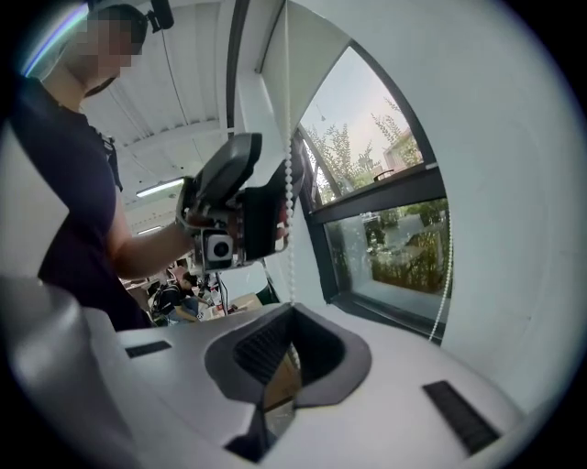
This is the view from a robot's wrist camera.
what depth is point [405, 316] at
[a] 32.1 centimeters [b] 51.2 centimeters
b
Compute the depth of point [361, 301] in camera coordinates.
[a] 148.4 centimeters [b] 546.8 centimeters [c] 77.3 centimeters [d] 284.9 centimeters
c
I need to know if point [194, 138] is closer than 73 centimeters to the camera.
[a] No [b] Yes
a
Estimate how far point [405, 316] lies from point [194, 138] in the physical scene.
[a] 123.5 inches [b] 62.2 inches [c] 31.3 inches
a
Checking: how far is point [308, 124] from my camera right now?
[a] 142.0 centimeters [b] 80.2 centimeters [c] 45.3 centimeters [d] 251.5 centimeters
b
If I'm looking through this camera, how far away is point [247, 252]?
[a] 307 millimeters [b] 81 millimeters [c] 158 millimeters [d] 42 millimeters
c
